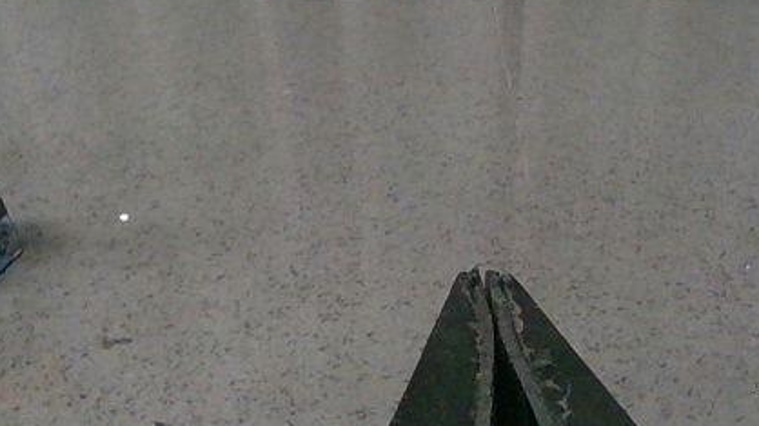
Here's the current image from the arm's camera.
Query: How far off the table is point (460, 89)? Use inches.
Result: 0.0
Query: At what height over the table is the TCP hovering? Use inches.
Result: 6.4
